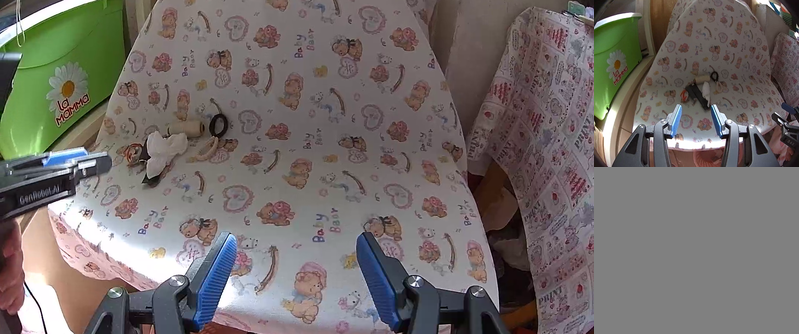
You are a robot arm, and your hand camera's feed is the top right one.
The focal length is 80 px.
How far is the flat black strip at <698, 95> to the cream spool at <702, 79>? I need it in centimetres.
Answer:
5.7
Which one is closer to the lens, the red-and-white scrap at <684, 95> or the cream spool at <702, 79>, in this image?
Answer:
red-and-white scrap
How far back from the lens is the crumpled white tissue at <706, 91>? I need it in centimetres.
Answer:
19.1
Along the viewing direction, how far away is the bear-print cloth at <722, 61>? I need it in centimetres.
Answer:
25.7
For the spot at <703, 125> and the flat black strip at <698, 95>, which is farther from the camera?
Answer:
flat black strip at <698, 95>
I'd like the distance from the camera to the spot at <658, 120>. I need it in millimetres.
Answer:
163
